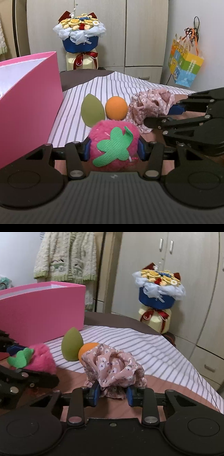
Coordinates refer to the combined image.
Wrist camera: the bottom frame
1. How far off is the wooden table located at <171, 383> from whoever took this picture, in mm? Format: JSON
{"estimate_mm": 192}
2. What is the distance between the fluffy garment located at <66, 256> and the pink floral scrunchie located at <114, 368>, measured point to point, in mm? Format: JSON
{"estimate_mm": 1086}
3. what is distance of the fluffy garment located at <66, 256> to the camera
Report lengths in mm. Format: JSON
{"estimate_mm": 819}
